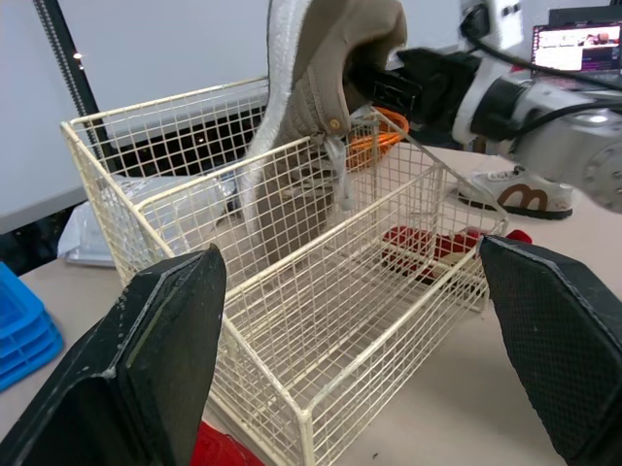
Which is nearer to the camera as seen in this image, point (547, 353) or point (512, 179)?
point (547, 353)

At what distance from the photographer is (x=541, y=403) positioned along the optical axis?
0.075 meters

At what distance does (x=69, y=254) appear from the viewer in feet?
1.725

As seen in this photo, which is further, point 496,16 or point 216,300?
point 496,16

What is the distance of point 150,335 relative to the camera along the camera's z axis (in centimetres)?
6.0

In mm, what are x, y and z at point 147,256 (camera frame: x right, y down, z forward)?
(-110, 17, 251)

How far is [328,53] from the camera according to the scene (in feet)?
0.871

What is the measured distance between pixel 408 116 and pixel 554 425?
25.5 centimetres

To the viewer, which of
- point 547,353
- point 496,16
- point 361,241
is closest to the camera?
point 547,353

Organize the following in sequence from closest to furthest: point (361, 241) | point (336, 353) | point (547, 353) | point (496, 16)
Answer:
1. point (547, 353)
2. point (496, 16)
3. point (336, 353)
4. point (361, 241)

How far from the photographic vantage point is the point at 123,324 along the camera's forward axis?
0.200 feet

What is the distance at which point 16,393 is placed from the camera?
0.353 metres

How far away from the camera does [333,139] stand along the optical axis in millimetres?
293

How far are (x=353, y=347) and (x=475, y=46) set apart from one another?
262 mm

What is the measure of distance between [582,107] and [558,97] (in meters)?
0.017

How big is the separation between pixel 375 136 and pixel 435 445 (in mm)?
257

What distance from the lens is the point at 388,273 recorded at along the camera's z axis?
451 millimetres

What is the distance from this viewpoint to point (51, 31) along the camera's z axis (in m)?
0.617

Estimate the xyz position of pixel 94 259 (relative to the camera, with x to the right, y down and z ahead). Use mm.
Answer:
(-293, 38, 507)

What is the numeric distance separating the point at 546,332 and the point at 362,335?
0.304 m

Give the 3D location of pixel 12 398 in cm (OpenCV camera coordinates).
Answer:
(-28.0, 15.5, 34.9)

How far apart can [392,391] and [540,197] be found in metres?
0.370

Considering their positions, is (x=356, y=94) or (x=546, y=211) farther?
(x=546, y=211)
